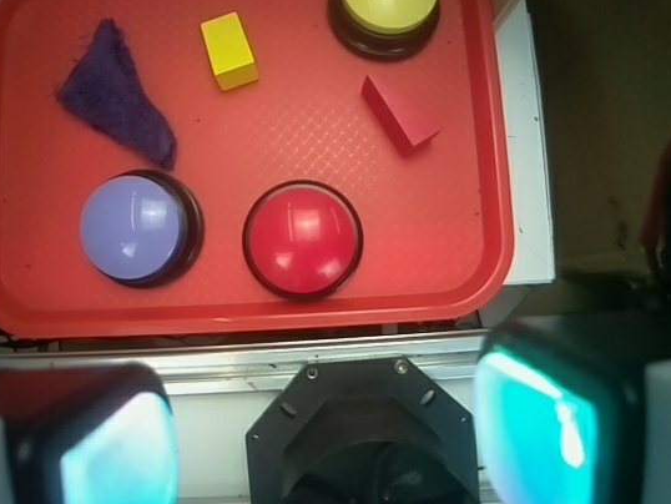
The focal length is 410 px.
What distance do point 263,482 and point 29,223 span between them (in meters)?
0.26

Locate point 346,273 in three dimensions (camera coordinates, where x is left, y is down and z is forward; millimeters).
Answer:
(-8, 16, 297)

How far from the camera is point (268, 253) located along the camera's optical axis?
282 millimetres

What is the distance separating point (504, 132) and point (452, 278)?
0.387 feet

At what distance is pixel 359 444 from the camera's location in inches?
8.37

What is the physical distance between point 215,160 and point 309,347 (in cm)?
15.9

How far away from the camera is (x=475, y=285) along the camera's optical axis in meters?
0.31

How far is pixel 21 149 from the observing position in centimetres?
30.7

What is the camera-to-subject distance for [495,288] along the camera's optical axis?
307mm

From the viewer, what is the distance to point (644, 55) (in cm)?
27.2

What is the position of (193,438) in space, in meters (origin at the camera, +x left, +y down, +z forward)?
(0.104, 0.138, 0.299)

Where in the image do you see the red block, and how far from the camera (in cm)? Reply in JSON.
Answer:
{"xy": [399, 114], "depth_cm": 29.3}

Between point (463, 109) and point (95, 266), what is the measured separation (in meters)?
0.31

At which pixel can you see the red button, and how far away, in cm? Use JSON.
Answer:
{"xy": [302, 236], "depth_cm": 27.8}

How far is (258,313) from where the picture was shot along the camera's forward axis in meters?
0.30

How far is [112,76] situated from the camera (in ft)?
0.99
